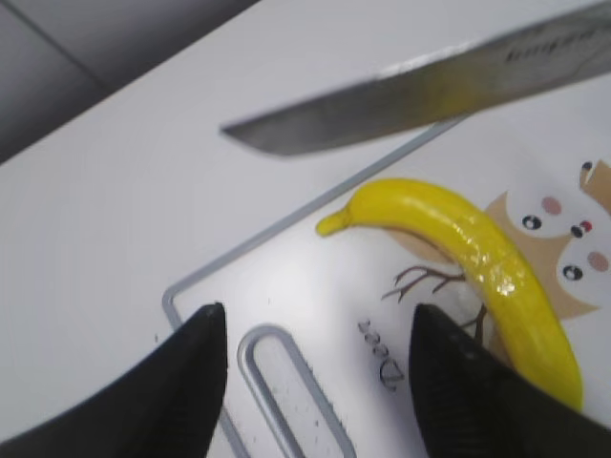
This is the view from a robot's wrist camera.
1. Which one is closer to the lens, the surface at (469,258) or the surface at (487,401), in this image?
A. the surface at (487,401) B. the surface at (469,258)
A
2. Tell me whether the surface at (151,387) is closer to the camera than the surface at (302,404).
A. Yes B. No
A
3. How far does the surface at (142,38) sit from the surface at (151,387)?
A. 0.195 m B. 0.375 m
B
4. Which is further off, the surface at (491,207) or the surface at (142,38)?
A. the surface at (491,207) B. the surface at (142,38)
B
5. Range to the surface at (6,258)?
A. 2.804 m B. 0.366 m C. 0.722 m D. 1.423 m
B
